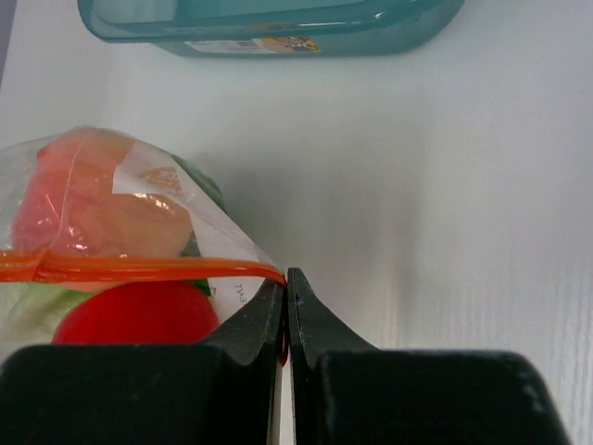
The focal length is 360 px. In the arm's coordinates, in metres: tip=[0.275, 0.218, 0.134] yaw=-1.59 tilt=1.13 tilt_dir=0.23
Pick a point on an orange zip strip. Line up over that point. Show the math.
Orange zip strip: pixel (138, 270)
Where the gripper would land: (287, 274)
Offset right in the image: about -0.035 m
Offset up in the image: about -0.001 m
Image right, in the arm's axes = (cos(yaw), sin(yaw)) = (cos(-1.59), sin(-1.59)) = (-0.019, -1.000)
Image up, in the arm's axes = (-sin(yaw), cos(yaw)) = (1.000, -0.019)
Move = offset right * image right + offset up * image up = -0.035 * (-0.019, -1.000) + (-0.001) * (1.000, -0.019) = (0.000, 0.035) m
Goal = tip + move = (0.275, 0.218) + (0.000, 0.035) = (0.275, 0.253) m
Distance to move = sqrt(0.000^2 + 0.035^2) = 0.035 m
Already lined up (within 0.02 m)? 0.035 >= 0.02, so no
